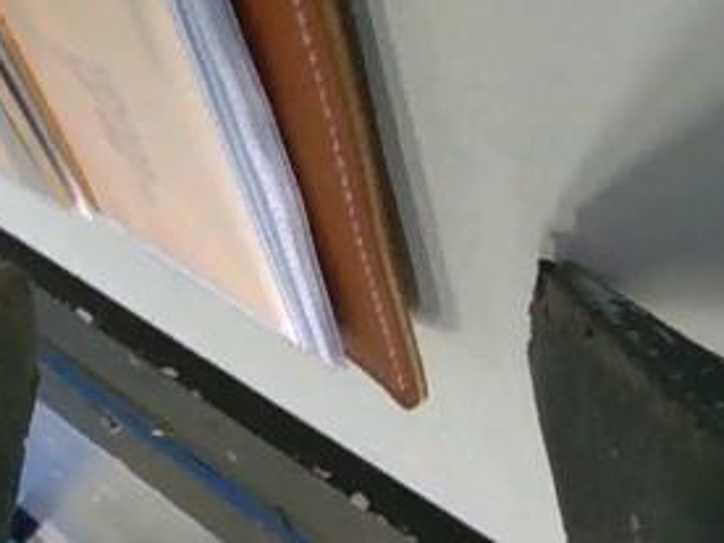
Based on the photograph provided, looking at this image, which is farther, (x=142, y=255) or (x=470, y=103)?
(x=142, y=255)

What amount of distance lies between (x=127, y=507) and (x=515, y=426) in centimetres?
35.2

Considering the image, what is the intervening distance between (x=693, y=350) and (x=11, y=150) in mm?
156

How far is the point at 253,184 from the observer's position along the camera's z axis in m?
0.159

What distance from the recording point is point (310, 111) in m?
0.143

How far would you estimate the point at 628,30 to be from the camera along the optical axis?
11.0 centimetres

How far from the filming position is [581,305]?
12.7 centimetres

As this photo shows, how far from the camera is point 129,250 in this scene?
0.259 meters

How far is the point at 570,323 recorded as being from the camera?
0.423 feet

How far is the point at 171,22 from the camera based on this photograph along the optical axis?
5.51 inches

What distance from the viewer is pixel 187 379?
0.994 feet

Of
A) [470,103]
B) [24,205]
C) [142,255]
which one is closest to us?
[470,103]

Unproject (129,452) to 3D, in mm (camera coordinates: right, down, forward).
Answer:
(-82, 63, 402)

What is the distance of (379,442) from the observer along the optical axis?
244 millimetres

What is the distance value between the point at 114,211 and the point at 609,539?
122 mm

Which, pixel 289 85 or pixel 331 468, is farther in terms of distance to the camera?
pixel 331 468

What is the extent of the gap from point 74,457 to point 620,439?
433 millimetres

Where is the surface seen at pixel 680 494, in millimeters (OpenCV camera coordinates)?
(26, 18, 96)

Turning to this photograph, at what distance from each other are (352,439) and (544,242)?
0.380 ft

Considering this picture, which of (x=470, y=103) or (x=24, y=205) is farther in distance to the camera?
(x=24, y=205)

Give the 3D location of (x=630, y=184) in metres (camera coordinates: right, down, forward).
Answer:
(0.030, -0.010, 0.127)

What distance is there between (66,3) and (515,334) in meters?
0.081

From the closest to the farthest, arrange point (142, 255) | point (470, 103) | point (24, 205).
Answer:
point (470, 103) < point (142, 255) < point (24, 205)
